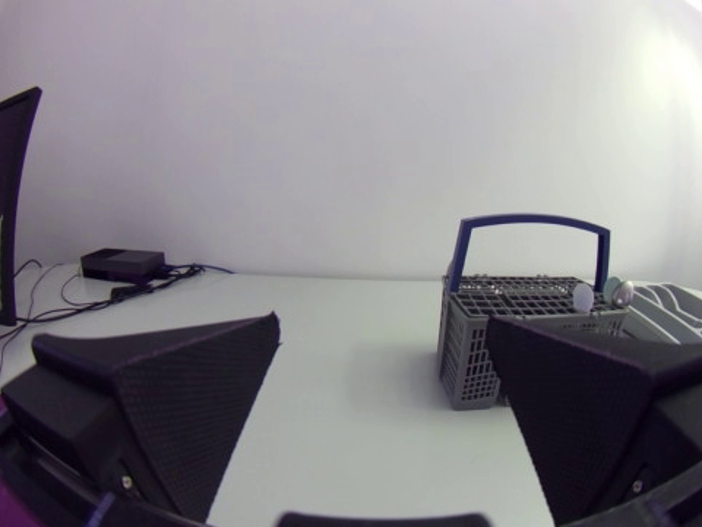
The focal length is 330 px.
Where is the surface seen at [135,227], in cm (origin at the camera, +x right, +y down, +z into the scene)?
(-62.4, -8.9, 80.6)

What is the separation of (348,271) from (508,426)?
565mm

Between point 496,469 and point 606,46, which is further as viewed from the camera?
point 606,46

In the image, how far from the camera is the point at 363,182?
75.5 centimetres

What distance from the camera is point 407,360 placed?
45.3cm

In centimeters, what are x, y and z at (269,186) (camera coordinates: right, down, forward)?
(-19.7, -18.1, 76.5)

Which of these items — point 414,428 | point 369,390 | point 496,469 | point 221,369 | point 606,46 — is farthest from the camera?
point 606,46

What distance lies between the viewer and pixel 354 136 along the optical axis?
726 millimetres

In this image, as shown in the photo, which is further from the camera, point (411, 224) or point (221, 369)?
point (411, 224)

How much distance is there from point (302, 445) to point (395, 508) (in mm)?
113

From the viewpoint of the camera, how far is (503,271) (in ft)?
2.635

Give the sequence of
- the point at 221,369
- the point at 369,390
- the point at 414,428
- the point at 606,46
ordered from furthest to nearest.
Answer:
the point at 606,46 → the point at 369,390 → the point at 414,428 → the point at 221,369

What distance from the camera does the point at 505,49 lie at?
0.640 metres

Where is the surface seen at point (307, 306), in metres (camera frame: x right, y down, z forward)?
(-0.084, 0.084, 0.638)

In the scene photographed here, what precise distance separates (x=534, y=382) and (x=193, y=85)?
91.2 cm

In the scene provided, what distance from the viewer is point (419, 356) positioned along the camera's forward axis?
18.19 inches

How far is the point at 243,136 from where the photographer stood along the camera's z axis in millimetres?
733

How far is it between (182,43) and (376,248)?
0.769 m

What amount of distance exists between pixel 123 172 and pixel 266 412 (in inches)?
32.12

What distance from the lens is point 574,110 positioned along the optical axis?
2.199 ft

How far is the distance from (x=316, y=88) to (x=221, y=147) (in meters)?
0.273

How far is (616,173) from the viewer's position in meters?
0.708

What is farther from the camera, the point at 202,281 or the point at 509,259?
the point at 509,259
